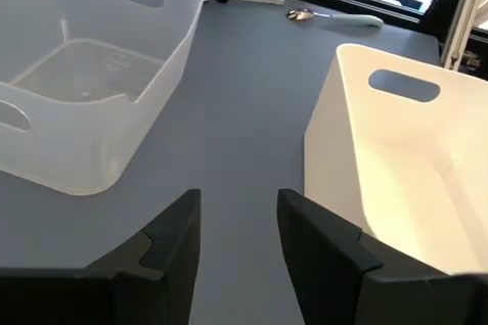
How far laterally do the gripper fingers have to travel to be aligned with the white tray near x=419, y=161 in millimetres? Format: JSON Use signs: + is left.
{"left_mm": -176}
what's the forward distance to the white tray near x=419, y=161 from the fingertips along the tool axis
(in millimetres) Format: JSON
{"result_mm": 171}
